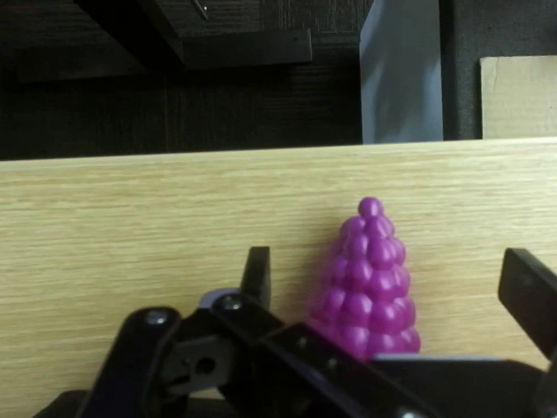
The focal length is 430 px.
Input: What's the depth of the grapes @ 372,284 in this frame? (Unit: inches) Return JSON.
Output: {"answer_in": 6.0}
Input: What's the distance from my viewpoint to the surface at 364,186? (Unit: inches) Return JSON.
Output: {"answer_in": 7.4}
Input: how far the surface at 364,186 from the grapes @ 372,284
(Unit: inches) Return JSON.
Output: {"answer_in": 2.1}
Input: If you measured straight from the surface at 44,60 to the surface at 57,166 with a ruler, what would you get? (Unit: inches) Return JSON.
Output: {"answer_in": 36.1}
